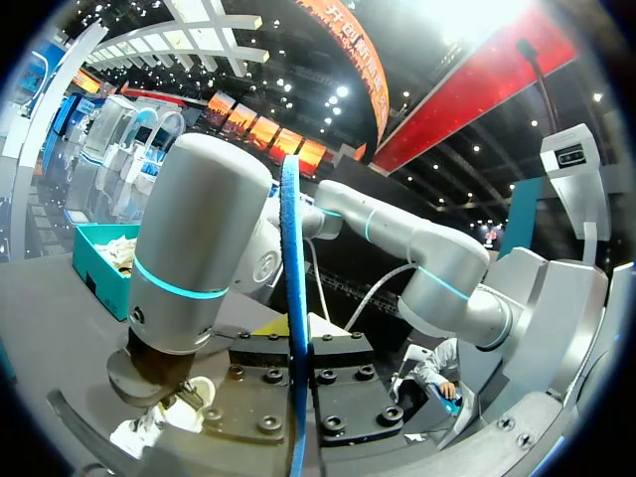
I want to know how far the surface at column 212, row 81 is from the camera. Roughly 4696 millimetres.
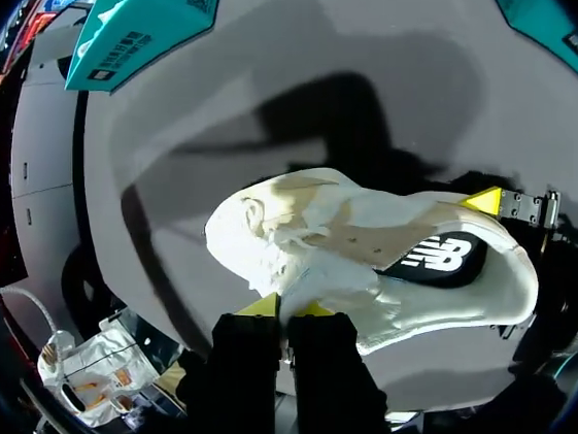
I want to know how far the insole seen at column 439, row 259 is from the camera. Roughly 144 millimetres.
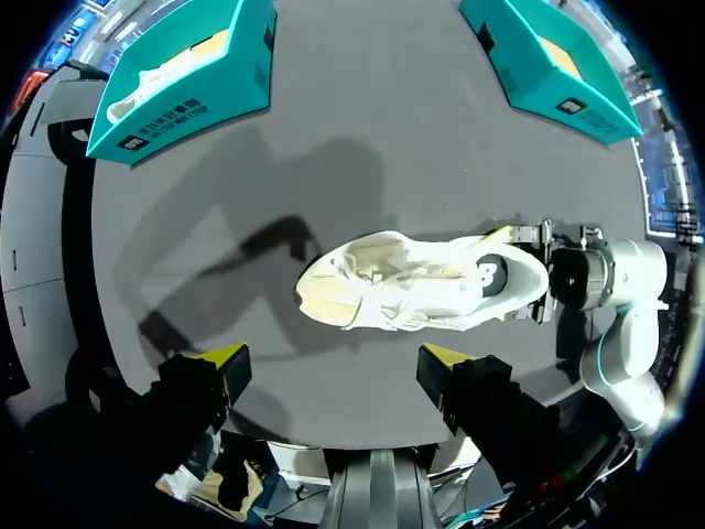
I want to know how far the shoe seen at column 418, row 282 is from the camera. Roughly 209 millimetres.
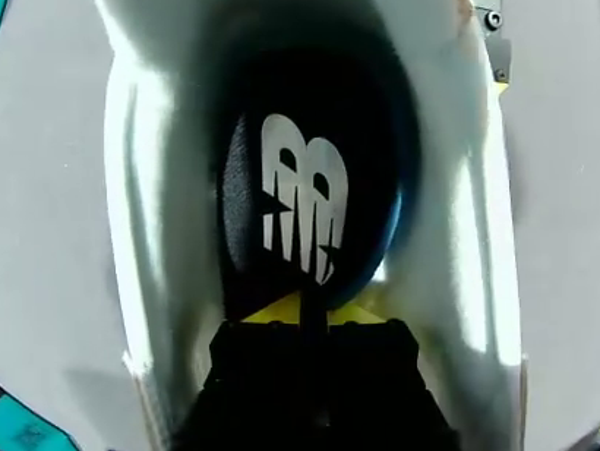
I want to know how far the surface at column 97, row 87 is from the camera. Roughly 131 millimetres.
